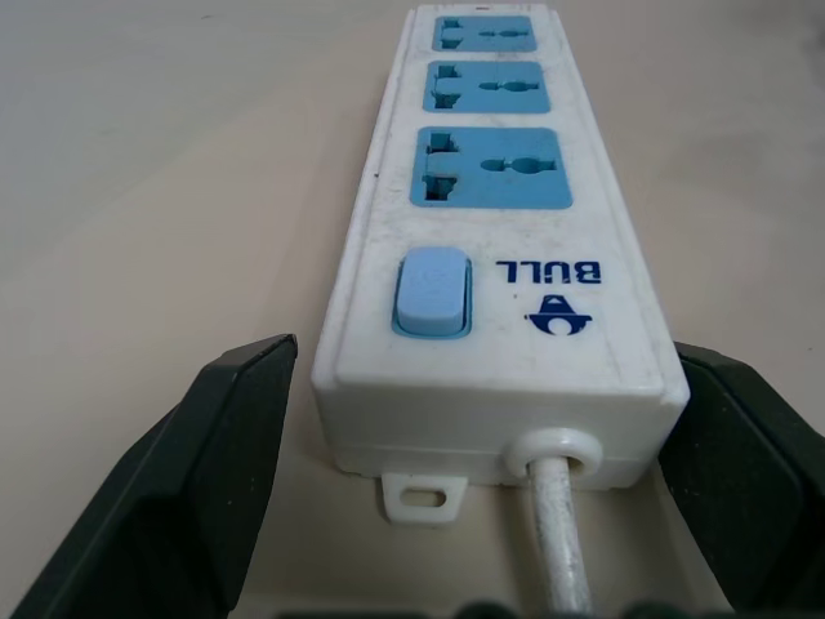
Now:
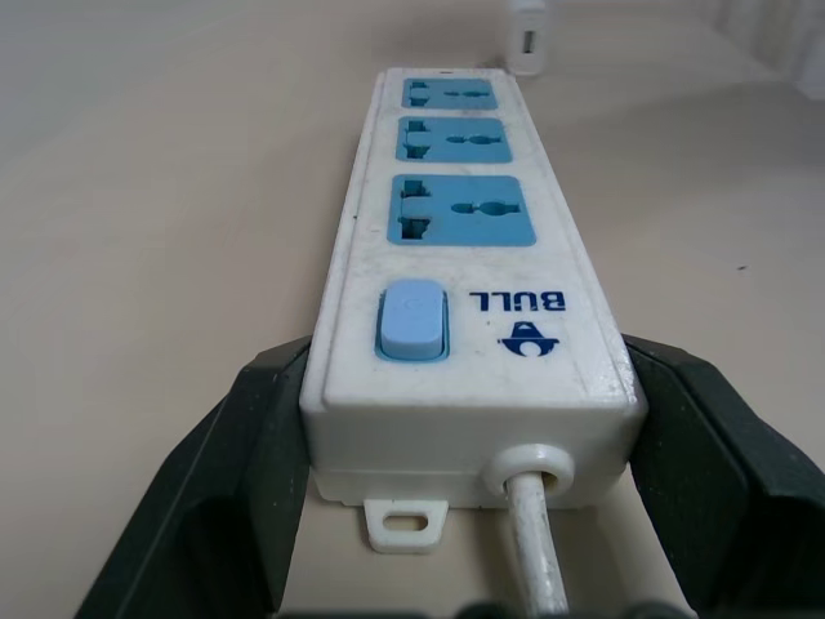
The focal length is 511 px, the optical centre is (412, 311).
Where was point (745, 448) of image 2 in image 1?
on the gripper
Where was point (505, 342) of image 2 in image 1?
moved
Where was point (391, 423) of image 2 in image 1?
moved
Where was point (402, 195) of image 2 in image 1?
moved
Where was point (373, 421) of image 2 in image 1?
moved
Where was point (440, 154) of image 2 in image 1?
moved
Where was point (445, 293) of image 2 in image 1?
moved
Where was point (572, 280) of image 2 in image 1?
moved
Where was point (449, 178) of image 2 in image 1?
moved
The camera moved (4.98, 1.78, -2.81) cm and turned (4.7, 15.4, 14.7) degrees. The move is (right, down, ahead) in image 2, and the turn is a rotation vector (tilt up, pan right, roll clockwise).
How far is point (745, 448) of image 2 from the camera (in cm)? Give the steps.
In image 1: it moves with the camera, so can't triangulate
Depth ≈ 6.3 cm
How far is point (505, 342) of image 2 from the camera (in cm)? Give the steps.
In image 1: it moved, so can't triangulate
Depth ≈ 8.9 cm
